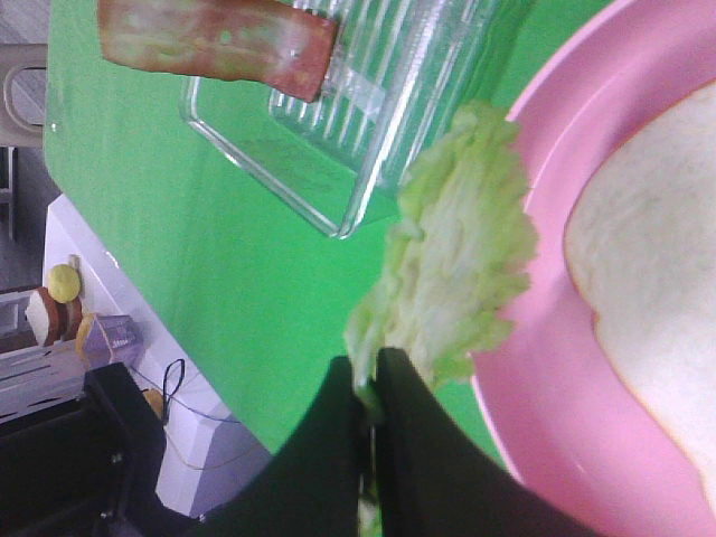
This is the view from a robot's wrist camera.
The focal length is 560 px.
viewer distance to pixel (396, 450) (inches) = 3.2
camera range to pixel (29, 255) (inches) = 107.9
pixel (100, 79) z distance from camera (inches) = 19.4
